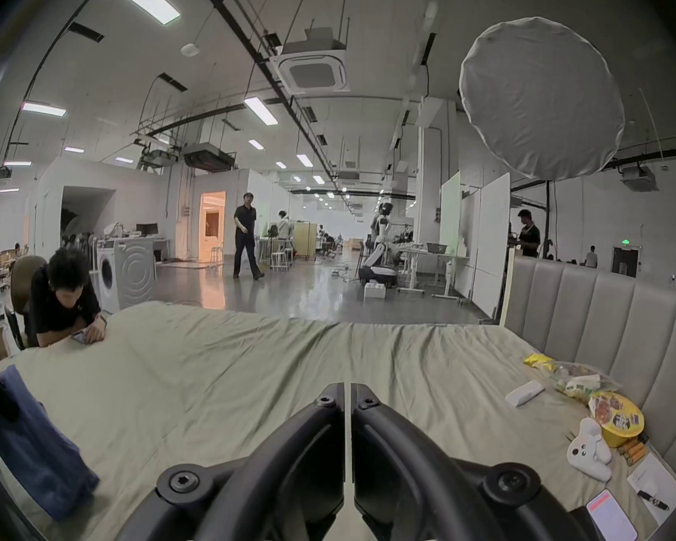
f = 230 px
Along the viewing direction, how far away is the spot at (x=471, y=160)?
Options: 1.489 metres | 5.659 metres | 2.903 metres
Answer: 5.659 metres
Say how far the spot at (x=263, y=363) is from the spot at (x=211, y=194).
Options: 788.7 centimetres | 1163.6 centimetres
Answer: 788.7 centimetres
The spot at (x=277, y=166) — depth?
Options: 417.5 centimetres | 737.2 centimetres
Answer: 737.2 centimetres
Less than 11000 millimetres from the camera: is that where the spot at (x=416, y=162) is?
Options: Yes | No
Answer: Yes
